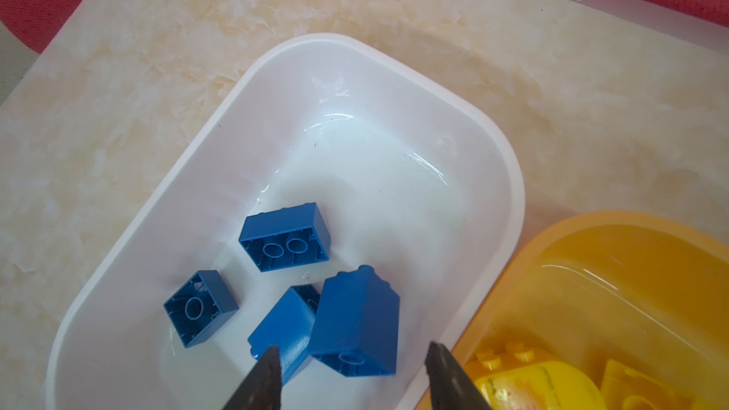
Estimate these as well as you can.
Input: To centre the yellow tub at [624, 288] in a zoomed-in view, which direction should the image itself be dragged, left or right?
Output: left
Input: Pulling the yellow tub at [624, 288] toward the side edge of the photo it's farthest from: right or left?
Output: left
